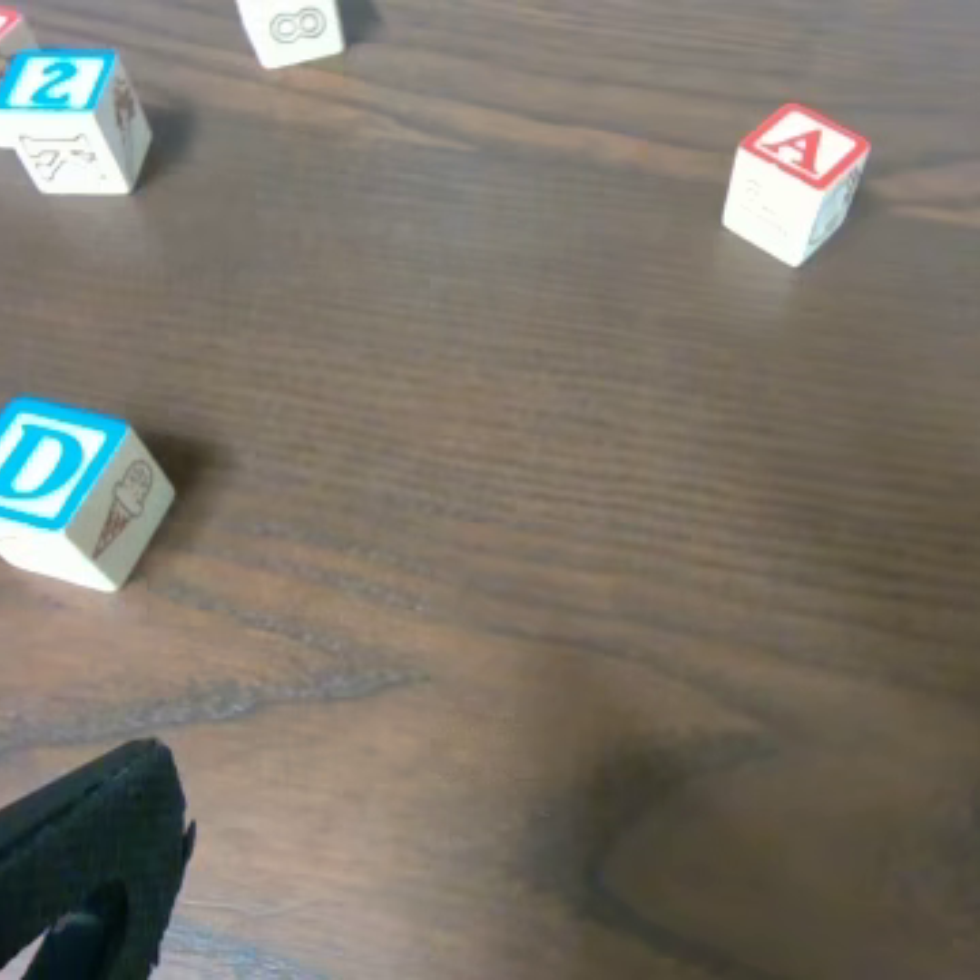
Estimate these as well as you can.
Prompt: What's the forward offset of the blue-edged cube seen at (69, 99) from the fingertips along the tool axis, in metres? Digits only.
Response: 0.206

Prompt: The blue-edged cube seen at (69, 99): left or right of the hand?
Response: left

